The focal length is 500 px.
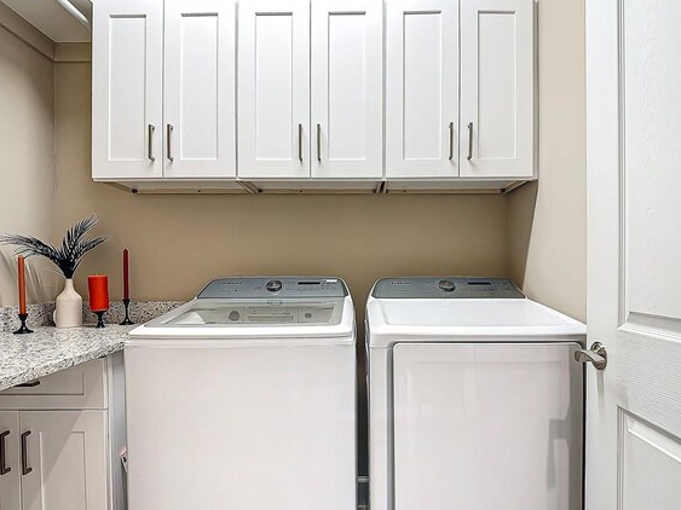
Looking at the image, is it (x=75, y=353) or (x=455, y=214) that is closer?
(x=75, y=353)

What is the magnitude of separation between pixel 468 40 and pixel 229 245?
54.1 inches

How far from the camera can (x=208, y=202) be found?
2.39 metres

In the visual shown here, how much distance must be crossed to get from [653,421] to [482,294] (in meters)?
1.15

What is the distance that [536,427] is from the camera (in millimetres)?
1379

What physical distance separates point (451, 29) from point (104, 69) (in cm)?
136

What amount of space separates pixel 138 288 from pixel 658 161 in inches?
85.0

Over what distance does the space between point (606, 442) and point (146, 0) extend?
2170mm

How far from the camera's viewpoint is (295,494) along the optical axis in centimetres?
150

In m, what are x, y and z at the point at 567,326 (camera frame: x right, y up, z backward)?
(0.66, -0.21, -1.42)

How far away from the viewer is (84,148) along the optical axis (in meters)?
2.41

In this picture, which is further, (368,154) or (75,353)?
(368,154)

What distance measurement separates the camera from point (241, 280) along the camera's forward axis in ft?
7.33

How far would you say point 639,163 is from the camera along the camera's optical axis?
3.39 ft

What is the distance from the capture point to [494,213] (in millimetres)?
2353

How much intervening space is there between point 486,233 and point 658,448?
4.83ft

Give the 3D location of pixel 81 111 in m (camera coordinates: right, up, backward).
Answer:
(-1.22, 0.68, -2.41)

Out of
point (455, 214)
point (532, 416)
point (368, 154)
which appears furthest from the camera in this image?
point (455, 214)

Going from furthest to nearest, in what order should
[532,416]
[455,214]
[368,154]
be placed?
[455,214] > [368,154] > [532,416]

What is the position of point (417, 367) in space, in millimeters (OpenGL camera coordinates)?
(220, -322, -1402)

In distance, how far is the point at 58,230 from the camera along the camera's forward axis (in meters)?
2.40

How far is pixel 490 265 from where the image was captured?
2.35m

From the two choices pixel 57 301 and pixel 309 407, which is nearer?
pixel 309 407
